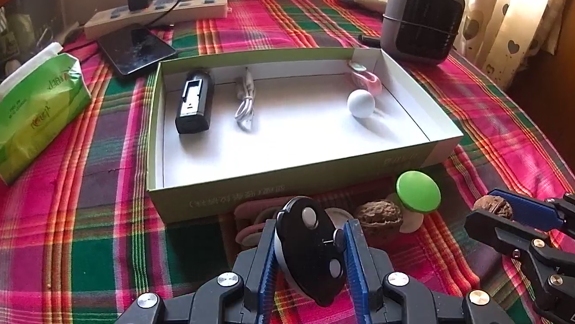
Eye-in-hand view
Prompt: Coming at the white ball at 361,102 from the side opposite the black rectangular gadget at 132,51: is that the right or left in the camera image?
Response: right

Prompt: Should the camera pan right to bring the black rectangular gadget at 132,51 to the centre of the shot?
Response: no

